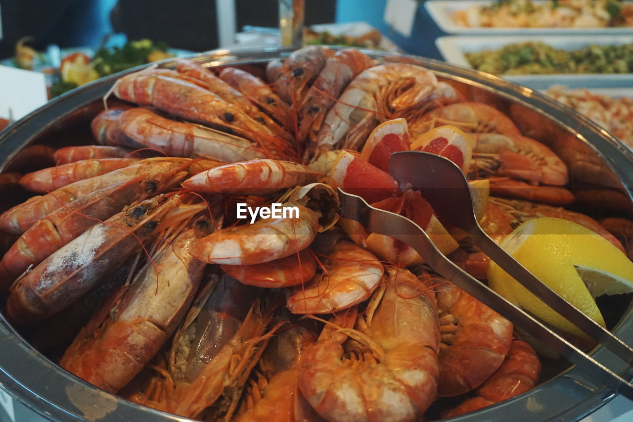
range to the prawn seen at <86, 259> (inches): 13.8
camera-to-orange prawn shell seen at <470, 341> distance (inches): 13.4
measured depth of pixel <403, 332> (inches): 13.1
